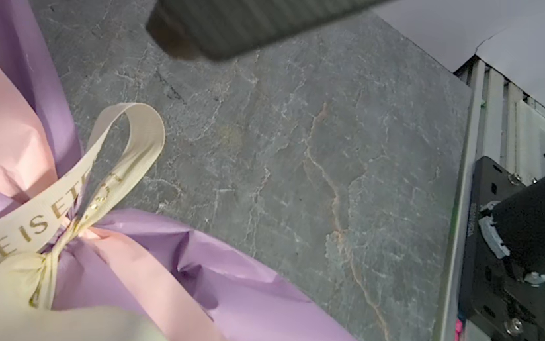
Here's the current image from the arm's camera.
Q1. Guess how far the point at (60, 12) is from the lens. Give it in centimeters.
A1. 31.5

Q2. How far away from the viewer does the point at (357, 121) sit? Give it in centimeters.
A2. 45.1

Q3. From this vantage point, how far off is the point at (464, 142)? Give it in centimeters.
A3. 54.7

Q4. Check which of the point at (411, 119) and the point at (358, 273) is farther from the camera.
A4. point at (411, 119)

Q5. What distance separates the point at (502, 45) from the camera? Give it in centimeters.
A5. 68.7

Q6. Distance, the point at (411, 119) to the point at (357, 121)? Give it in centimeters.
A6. 8.2

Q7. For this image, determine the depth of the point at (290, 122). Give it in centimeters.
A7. 39.5

